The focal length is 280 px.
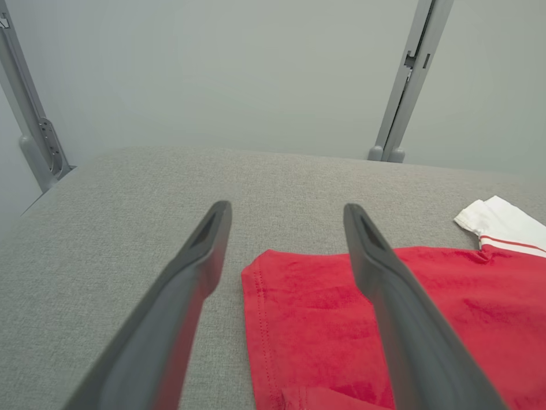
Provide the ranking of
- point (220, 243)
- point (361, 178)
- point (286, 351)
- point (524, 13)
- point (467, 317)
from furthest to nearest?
point (524, 13) > point (361, 178) > point (467, 317) > point (286, 351) > point (220, 243)

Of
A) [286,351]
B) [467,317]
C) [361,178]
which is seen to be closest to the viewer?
[286,351]

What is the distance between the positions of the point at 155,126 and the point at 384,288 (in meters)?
0.86

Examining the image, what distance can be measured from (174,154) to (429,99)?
67.6 centimetres

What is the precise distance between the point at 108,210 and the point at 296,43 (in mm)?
572

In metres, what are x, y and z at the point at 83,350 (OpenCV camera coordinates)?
(-0.148, 0.114, 0.220)

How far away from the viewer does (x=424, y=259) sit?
298mm

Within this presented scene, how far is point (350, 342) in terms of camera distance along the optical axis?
23.2cm

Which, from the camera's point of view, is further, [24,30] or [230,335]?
[24,30]

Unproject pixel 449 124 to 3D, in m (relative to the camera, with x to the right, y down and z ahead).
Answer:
(0.502, -0.230, 0.775)

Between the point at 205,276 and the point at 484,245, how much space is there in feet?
1.13

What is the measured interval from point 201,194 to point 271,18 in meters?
0.50

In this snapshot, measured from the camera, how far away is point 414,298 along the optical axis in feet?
0.23

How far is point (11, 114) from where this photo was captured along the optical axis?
2.142ft

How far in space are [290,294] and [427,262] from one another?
0.509ft

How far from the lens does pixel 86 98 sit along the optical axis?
0.77m

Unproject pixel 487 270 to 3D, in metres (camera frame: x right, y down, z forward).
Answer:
(0.229, 0.071, 0.293)

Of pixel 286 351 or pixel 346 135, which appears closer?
pixel 286 351

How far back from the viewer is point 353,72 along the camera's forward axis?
70.5cm

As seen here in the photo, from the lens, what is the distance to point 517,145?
2.620 ft

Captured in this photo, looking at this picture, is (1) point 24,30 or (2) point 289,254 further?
(1) point 24,30

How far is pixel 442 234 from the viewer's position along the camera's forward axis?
0.34m

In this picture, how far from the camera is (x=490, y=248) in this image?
307mm
